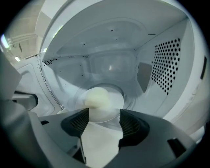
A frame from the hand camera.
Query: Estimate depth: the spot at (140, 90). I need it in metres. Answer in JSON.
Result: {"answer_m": 0.132}
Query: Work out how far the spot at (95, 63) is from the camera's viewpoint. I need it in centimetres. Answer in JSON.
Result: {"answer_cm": 30.1}
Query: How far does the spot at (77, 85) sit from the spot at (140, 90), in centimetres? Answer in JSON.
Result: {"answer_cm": 28.9}
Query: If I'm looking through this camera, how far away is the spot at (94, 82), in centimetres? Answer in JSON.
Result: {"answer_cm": 30.4}
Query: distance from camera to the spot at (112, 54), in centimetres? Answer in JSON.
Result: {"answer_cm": 24.2}
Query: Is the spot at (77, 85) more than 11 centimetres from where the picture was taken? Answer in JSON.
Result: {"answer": true}
